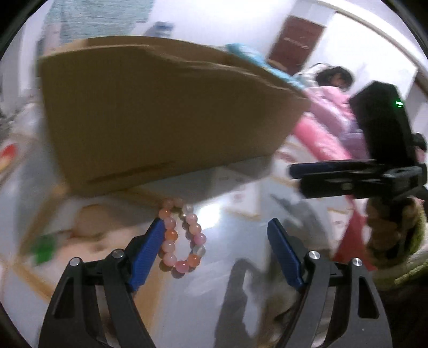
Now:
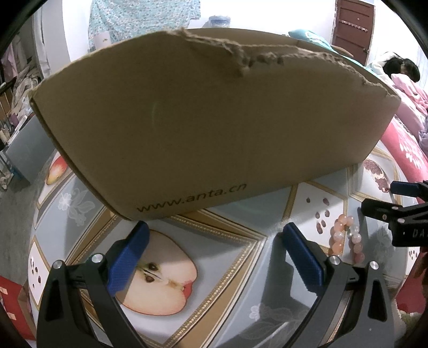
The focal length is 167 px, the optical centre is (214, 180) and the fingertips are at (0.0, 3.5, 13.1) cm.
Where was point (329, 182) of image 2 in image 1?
[243, 168]
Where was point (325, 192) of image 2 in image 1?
[240, 174]
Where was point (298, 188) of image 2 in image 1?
[216, 172]
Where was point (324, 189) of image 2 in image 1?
[239, 173]
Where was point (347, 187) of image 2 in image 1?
[260, 171]
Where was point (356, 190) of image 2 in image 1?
[269, 174]
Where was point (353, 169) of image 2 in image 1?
[266, 158]
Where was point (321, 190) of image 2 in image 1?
[236, 173]
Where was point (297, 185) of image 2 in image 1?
[214, 168]
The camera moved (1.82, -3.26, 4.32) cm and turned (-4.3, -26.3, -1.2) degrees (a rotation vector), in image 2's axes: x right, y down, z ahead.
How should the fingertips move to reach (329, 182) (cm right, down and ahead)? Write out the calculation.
Match in image 1: (243, 168)
Lens distortion: large, but it has little effect on this depth
With the camera's turn undone = (243, 168) rotated by (4.3, 26.3, 1.2) degrees = (337, 153)
Parallax in y = 153 - 182 = -29 px
Pixels from centre = 153 - 180 = -27 px
Depth = (focal length * move down - pixels from centre * move ahead) / parallax = (167 * (-3.26) - (-27) * 4.32) / (-29) = (-544.42 - (-116.64)) / (-29) = -427.78 / (-29) = 14.8 cm
Right of the camera ~ 12.4 cm
Down from the camera ~ 0.2 cm
Offset = (right, down, depth) - fingertips = (12.4, 0.2, 14.8) - (0.0, 3.5, 13.1) = (12.4, -3.3, 1.7) cm
Between the fingers? no
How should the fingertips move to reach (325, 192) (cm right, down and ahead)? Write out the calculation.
Match in image 1: (240, 174)
Lens distortion: too large to triangulate
Estimated depth ~ 13.6 cm
Right of the camera ~ 10.9 cm
Down from the camera ~ 1.2 cm
Offset = (right, down, depth) - fingertips = (10.9, 1.2, 13.6) - (0.0, 3.5, 13.1) = (10.9, -2.3, 0.5) cm
Between the fingers? no
